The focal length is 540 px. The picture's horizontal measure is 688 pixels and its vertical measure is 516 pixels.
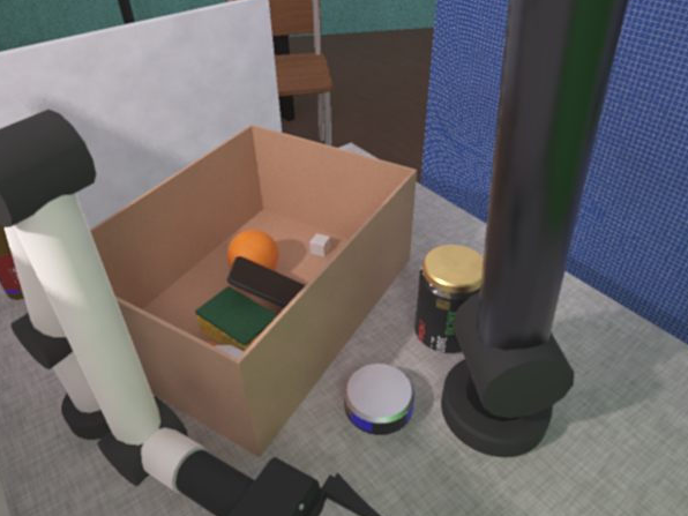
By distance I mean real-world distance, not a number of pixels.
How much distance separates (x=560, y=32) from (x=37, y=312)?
48.7 centimetres

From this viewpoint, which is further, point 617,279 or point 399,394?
point 617,279

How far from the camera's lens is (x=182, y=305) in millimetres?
806

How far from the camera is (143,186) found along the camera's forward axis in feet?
4.21

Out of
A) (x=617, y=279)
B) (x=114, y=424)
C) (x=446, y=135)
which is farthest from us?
(x=446, y=135)

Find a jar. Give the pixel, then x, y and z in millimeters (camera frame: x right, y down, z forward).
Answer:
[445,293], at (124, 44, 663)

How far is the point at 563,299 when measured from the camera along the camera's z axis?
0.81 m

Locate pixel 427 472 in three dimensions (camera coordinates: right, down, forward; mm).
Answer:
(93, 239, 605)

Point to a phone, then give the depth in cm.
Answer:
(263, 282), 75.8 cm

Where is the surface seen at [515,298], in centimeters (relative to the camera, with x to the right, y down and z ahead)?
(15.5, 3.6, 49.0)

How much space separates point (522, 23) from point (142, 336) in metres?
0.48

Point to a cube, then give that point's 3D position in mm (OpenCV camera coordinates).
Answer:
(320, 245), at (-38, -21, 872)

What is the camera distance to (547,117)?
1.223ft

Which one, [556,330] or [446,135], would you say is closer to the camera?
[556,330]

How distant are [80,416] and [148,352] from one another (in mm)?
113

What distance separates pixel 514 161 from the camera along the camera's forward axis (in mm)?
408

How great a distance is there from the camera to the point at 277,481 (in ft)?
1.55

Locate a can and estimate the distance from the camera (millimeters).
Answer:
[379, 398], 638 millimeters

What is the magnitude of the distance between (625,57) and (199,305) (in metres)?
0.79

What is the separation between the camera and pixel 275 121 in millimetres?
1423

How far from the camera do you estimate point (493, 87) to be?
1118 millimetres
